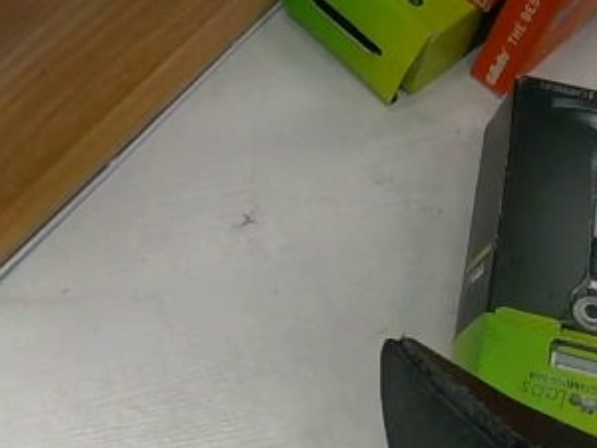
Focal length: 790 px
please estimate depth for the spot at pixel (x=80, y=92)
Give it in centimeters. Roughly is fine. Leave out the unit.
45
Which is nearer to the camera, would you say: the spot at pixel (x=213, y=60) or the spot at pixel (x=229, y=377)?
spot at pixel (x=229, y=377)
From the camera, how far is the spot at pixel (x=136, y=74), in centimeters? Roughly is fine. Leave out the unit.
46
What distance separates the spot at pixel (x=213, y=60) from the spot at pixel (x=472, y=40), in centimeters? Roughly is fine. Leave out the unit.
15
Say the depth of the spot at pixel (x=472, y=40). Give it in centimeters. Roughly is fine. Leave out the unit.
48
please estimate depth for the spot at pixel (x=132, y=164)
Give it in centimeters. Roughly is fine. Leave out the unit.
45
